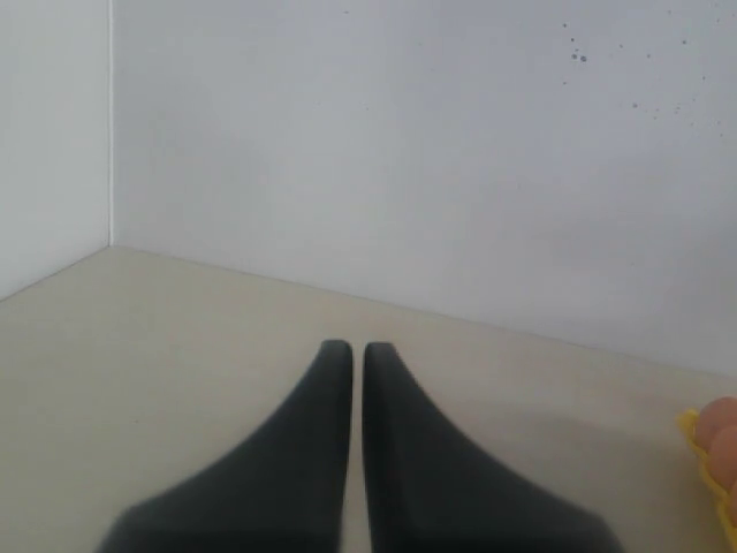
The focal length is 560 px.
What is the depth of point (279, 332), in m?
0.493
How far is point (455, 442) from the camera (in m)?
0.077
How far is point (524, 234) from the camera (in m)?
0.528
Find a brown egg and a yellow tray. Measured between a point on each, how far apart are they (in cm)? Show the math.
Brown egg: at (722, 454), depth ≈ 36.9 cm
Yellow tray: at (686, 419), depth ≈ 45.0 cm
Gap across the image ≈ 2.2 cm
Depth gap = 45.0 − 36.9 = 8.1 cm
Total distance = √(gap across the image² + depth gap²) = √(2.2² + 8.1²) = 8.4 cm
